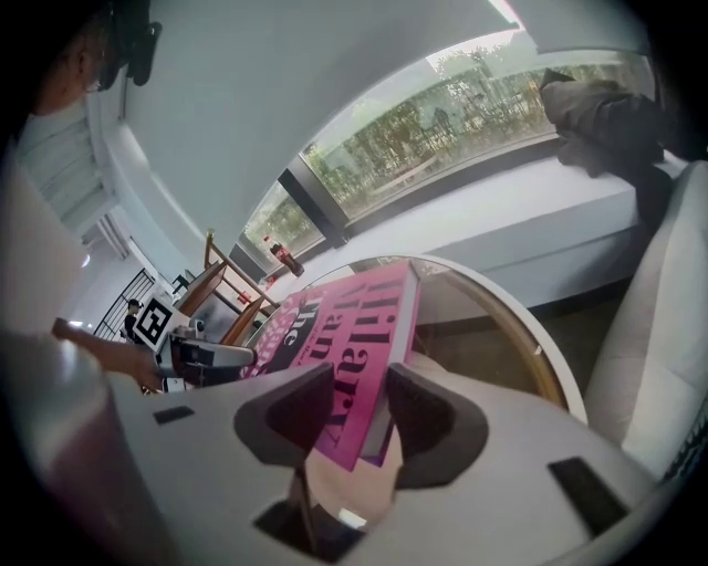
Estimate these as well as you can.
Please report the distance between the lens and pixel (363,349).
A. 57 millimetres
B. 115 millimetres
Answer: B
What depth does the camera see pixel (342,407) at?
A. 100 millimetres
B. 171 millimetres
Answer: A
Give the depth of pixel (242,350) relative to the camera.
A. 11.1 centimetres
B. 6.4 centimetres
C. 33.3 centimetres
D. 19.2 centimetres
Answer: D
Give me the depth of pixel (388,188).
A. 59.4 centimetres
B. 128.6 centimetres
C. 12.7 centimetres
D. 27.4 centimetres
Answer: A
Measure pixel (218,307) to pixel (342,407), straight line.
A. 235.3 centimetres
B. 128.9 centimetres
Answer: B
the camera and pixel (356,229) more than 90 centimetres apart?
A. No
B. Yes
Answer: A
